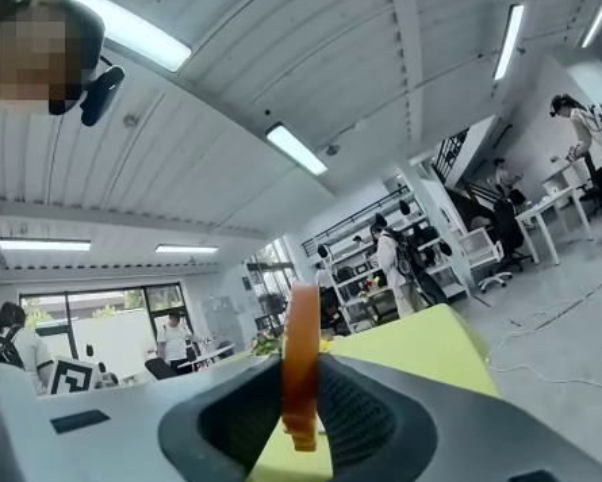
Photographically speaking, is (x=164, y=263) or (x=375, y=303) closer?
(x=375, y=303)

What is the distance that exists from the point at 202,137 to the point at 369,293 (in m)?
2.792

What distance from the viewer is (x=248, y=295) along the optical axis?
526.0 centimetres

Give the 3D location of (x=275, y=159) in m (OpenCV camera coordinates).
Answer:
(-0.357, -1.150, 2.765)

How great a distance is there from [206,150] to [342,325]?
358.2 cm

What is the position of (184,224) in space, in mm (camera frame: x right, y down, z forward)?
(-1944, -303, 3151)

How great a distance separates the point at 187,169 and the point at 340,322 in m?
3.516

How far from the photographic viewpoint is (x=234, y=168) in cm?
262.0

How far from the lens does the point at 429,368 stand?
0.946 feet

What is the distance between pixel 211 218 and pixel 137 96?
2.360 meters

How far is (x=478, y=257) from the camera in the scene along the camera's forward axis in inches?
91.47

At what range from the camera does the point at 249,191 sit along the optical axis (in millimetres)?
3235

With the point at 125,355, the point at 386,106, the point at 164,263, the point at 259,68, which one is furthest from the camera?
the point at 164,263

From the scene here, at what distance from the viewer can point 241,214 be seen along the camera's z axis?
12.387 feet

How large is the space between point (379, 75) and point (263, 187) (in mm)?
2278

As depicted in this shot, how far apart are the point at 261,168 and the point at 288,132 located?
1.002 metres

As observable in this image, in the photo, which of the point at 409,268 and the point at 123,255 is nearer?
the point at 409,268

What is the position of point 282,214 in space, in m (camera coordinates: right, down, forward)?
(-0.409, -0.574, 4.403)

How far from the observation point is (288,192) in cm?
372.0

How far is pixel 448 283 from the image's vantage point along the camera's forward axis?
10.091 feet

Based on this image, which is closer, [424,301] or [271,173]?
[424,301]

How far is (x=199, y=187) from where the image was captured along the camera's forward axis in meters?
2.650

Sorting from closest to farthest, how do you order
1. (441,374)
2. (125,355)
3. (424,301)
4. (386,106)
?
(441,374)
(424,301)
(386,106)
(125,355)
